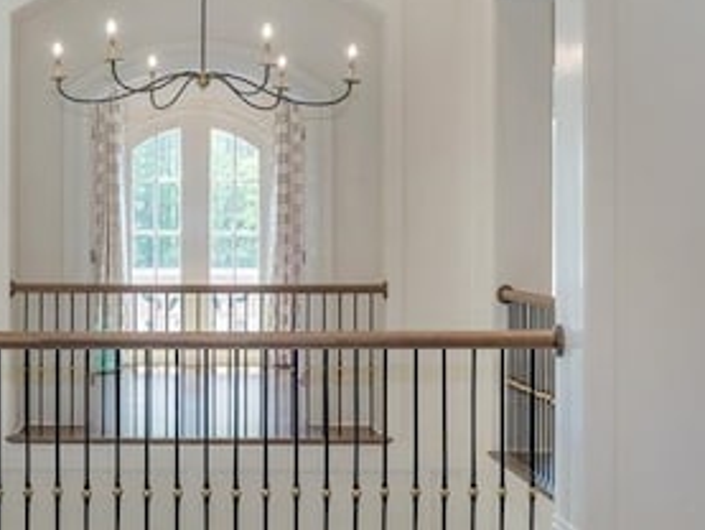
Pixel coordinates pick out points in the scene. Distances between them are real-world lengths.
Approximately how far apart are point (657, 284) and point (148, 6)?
489cm

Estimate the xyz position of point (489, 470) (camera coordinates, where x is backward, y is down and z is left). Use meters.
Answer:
(-7.09, 1.24, -0.82)

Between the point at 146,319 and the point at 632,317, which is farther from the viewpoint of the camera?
the point at 146,319

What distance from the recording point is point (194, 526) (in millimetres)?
7394

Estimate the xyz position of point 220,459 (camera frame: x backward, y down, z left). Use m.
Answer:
(-7.23, 1.24, 0.85)

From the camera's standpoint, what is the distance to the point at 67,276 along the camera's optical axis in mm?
7857

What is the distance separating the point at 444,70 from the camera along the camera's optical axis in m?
7.57

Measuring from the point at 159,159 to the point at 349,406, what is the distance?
312cm

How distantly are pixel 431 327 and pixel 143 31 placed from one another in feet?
9.30

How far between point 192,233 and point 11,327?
2898mm

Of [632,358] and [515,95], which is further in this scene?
[515,95]

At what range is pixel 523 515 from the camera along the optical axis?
6660mm

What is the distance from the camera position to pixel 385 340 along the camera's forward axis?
162 inches

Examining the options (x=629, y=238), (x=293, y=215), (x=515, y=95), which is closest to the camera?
(x=629, y=238)

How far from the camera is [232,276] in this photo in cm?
995

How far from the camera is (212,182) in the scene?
9.94m

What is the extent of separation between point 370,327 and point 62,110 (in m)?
2.62

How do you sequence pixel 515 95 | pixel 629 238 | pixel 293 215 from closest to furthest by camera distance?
pixel 629 238 < pixel 515 95 < pixel 293 215

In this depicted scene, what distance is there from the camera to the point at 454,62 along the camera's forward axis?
7.56m

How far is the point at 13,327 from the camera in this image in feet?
24.0

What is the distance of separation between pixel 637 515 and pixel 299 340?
4.19 feet

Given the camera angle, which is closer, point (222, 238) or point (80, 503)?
point (80, 503)

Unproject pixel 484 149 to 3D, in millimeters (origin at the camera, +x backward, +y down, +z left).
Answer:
(-7220, -723, -809)
